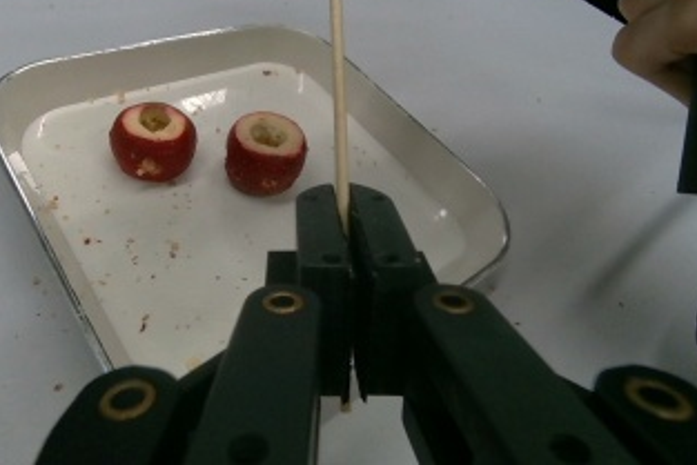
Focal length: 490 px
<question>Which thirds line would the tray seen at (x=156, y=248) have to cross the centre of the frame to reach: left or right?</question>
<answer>right</answer>
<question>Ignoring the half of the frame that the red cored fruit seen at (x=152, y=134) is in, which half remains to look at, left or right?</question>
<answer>right</answer>
